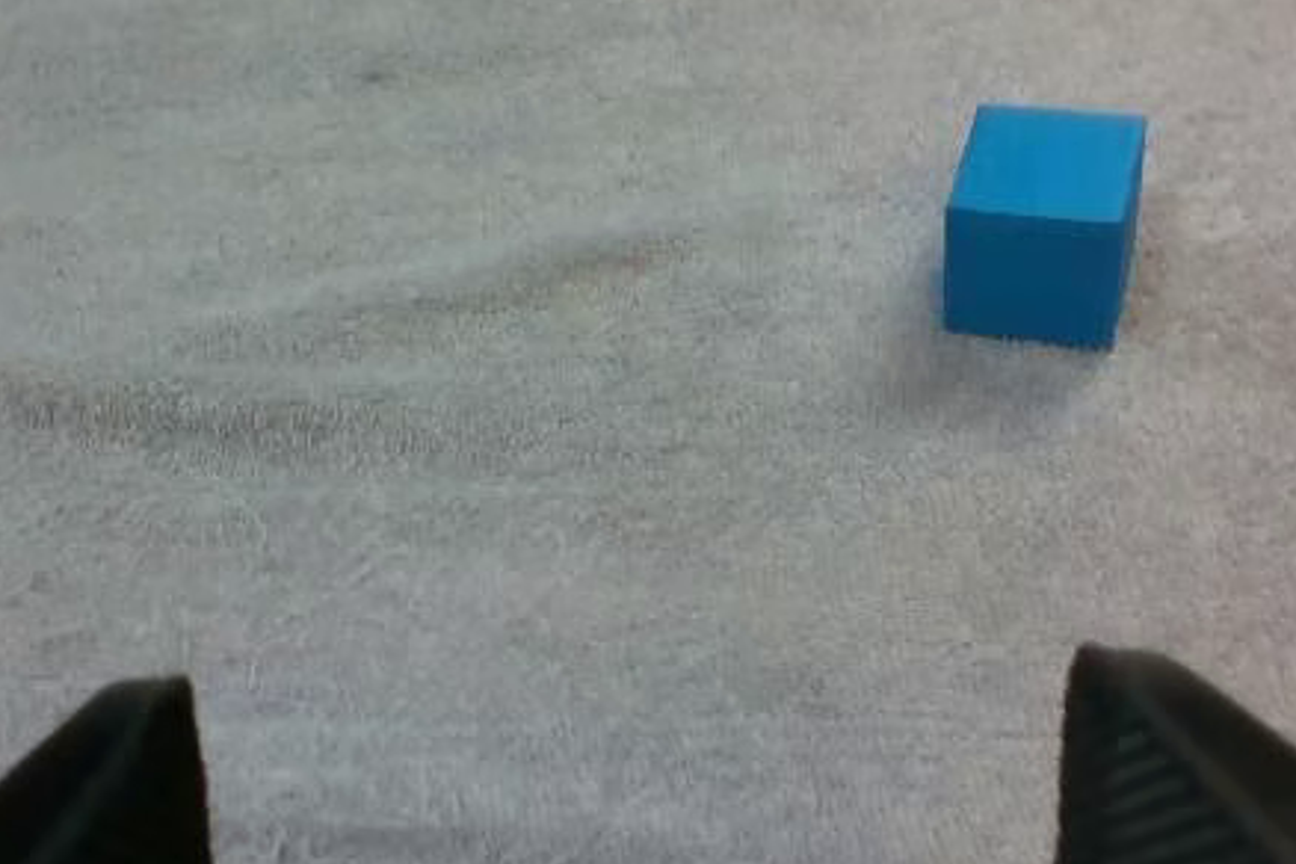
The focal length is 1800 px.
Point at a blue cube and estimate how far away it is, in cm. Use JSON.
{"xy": [1045, 196], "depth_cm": 41.2}
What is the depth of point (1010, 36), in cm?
51.5
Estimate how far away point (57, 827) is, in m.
0.097
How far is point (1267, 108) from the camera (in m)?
0.478
